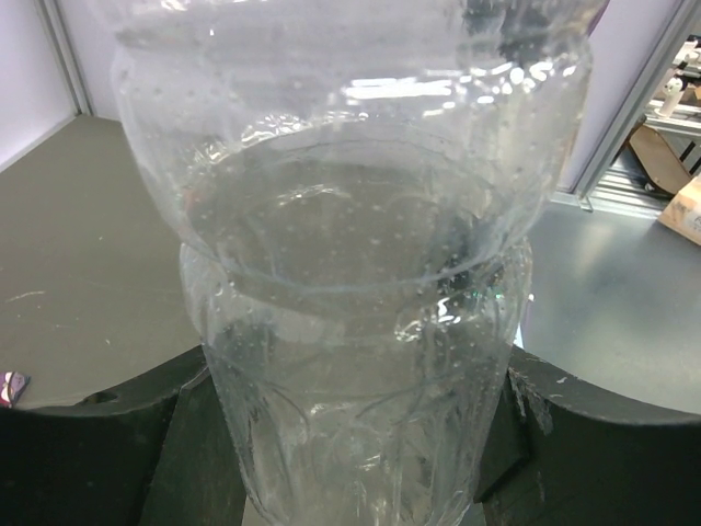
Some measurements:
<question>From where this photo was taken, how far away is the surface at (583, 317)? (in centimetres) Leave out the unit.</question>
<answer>62.5</answer>
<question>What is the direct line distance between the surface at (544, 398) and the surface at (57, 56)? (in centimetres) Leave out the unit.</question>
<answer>101.5</answer>
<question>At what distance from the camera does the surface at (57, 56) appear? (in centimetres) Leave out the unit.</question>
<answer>79.1</answer>
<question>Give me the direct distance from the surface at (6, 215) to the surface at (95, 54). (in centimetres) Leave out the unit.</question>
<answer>36.9</answer>
